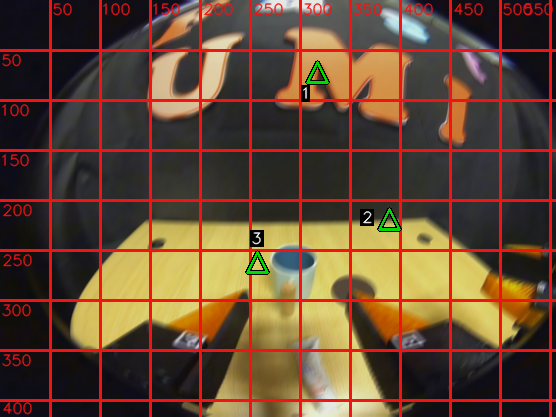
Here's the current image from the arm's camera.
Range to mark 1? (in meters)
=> Around 0.395 metres.
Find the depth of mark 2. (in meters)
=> Around 0.622 metres.
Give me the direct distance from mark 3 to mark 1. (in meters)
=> Around 0.608 metres.
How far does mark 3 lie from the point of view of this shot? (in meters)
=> Around 0.418 metres.
